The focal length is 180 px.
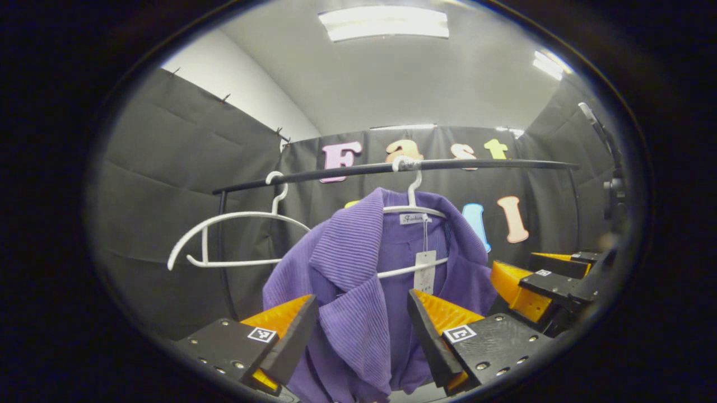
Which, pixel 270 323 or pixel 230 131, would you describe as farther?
pixel 230 131

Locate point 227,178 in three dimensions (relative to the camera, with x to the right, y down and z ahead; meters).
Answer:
(-0.782, -0.169, 0.854)

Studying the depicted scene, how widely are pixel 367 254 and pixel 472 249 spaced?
7.86 inches

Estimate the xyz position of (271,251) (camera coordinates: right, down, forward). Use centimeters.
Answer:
(-56.3, 35.9, 103.8)

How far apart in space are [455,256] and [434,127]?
1.074 meters

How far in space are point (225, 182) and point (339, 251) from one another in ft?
3.403

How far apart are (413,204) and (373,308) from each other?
17.4 cm

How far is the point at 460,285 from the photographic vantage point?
243 millimetres

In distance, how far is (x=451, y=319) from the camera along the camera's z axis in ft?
0.263

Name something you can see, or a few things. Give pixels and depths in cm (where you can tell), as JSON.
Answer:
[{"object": "black rail", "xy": [389, 167], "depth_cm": 28.6}, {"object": "white hanger", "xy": [413, 209]}]

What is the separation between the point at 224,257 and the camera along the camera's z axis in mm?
372

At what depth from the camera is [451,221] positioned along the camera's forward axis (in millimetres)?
267

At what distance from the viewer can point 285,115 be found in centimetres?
183.2

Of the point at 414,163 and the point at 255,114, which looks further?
the point at 255,114

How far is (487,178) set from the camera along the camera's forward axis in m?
0.768

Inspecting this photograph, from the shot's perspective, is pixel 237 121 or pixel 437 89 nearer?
pixel 237 121

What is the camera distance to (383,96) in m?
1.917

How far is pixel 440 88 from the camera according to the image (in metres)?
1.564
